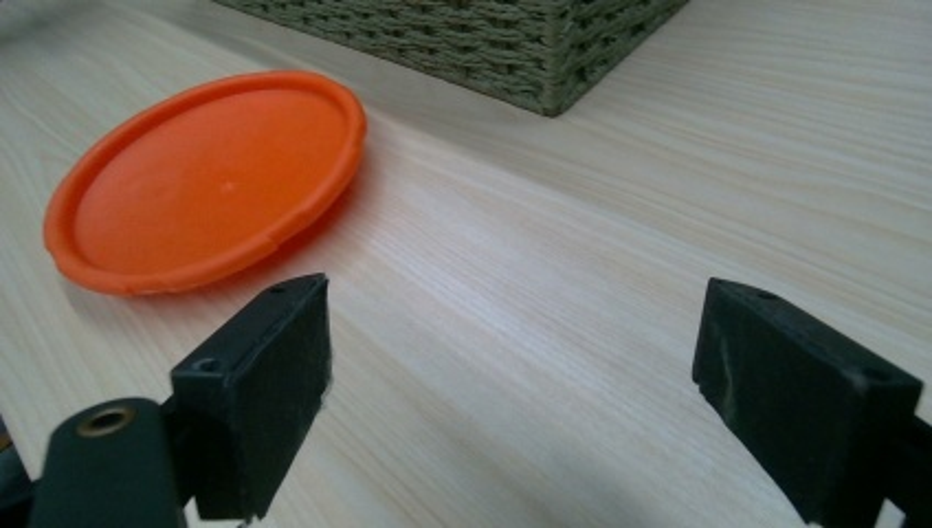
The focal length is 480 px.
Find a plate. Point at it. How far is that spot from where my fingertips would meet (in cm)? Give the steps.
Where the fingertips would meet: at (503, 291), depth ≈ 11.2 cm
Plate: at (209, 174), depth ≈ 24.0 cm
Forward = object depth - fingertip depth = 24.0 - 11.2 = 12.8 cm
Right of the fingertips ≈ -13.7 cm
Down from the fingertips ≈ -5.1 cm
Total distance = sqrt(forward^2 + right^2 + down^2) = sqrt(12.8^2 + (-13.7)^2 + (-5.1)^2) = 19.4 cm
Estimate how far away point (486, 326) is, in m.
0.172
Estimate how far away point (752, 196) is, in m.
0.191
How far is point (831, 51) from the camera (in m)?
0.241
